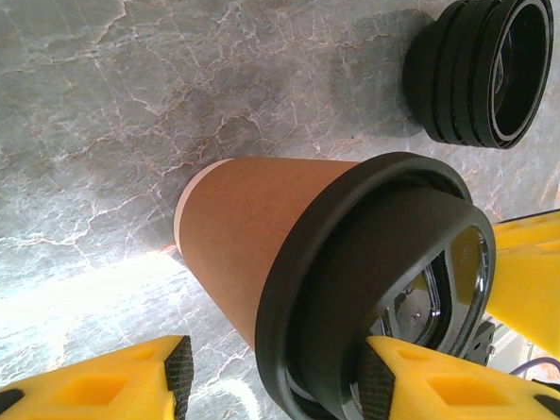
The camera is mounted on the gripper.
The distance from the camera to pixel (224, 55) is 164 millimetres.
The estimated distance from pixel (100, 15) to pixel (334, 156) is 139 millimetres.
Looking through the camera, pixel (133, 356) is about 76 millimetres away.
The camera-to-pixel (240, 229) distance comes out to 116 millimetres.
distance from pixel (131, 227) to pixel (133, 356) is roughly 89 millimetres
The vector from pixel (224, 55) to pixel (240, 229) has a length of 89 millimetres.
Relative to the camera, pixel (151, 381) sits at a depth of 67 millimetres.
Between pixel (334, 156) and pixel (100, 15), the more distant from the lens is pixel (334, 156).
